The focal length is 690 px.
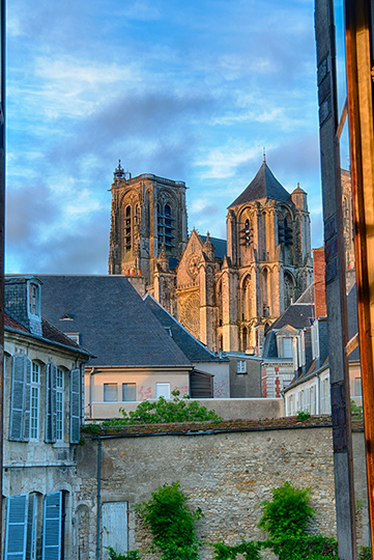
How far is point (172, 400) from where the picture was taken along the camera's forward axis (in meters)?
16.3

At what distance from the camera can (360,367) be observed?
160 cm

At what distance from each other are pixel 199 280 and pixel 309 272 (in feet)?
25.5

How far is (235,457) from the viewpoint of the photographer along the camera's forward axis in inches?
428

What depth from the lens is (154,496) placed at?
10327 mm

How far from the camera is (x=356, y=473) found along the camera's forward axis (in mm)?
1754

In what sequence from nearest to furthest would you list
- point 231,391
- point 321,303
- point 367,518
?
point 367,518, point 321,303, point 231,391

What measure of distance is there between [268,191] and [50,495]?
3987 centimetres

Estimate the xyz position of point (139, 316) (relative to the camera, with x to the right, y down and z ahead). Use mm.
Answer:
(-1303, 1014, 18901)

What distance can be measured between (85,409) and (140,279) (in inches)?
299

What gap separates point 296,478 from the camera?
10433 mm

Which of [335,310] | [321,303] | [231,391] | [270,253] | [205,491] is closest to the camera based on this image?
[335,310]

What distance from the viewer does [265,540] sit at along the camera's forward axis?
9.86m

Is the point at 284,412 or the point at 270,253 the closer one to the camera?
the point at 284,412

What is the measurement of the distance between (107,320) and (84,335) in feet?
2.94

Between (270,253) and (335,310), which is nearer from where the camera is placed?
(335,310)

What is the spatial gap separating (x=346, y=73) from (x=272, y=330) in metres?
28.9

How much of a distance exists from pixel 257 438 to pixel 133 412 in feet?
16.0

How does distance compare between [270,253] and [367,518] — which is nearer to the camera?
[367,518]

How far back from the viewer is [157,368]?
56.6ft

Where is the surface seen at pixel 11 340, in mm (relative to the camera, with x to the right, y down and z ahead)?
(-2471, 859, 9804)

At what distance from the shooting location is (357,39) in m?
1.61

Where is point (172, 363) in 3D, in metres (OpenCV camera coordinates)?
(-0.36, 2.12, 17.40)
